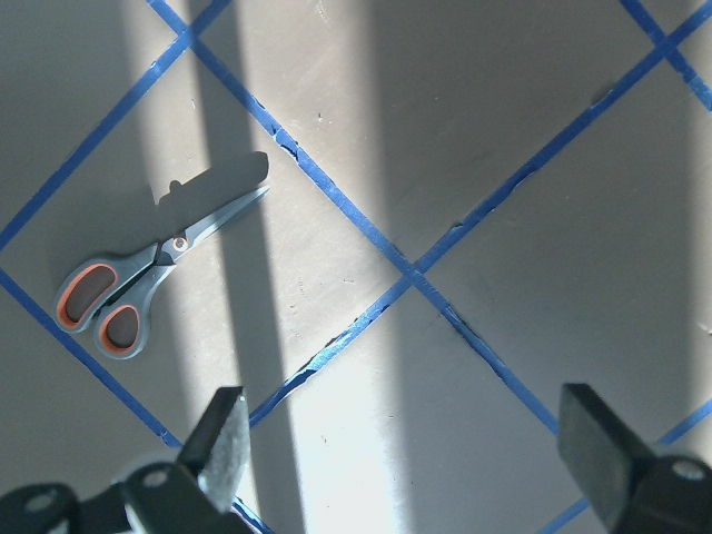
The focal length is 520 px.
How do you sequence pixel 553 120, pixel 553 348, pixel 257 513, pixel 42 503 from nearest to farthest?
1. pixel 42 503
2. pixel 553 120
3. pixel 553 348
4. pixel 257 513

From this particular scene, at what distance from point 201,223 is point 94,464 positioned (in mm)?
229

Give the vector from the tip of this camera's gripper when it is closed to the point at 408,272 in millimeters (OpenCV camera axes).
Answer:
(22, -34, 236)

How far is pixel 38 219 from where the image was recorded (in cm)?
40.0

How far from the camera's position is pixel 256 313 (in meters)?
0.406

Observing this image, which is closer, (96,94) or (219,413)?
(219,413)

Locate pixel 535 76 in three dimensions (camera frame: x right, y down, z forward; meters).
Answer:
(0.121, -0.134, 0.367)

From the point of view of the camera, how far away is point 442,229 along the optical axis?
15.29 inches

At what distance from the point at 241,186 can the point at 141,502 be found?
320 millimetres

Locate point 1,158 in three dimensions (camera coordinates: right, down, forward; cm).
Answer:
(-27.6, -8.1, 39.3)

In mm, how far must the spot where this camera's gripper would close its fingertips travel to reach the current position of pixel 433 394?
263

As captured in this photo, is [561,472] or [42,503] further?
[561,472]

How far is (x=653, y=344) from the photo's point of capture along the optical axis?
1.303ft

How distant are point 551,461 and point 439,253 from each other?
0.193 m

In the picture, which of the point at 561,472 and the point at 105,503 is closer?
the point at 105,503

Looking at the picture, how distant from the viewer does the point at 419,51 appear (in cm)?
36.8

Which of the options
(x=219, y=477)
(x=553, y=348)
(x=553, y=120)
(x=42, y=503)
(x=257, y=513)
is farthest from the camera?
(x=257, y=513)

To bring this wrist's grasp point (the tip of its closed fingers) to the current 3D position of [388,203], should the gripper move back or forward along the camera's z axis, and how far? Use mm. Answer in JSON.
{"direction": "forward", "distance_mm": 228}

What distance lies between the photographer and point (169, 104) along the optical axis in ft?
1.252

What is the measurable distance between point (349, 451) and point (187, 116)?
0.949 feet

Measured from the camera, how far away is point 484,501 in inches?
16.76

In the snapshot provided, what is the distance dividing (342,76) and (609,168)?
0.669 feet

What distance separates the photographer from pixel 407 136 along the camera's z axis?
0.378 metres

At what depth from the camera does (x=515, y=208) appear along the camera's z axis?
1.259 ft

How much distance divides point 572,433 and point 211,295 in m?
0.322

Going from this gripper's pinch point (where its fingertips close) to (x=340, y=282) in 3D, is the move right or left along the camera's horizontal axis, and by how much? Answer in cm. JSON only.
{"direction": "left", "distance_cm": 3.0}

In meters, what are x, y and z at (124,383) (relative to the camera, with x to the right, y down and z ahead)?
(-0.195, 0.095, 0.420)
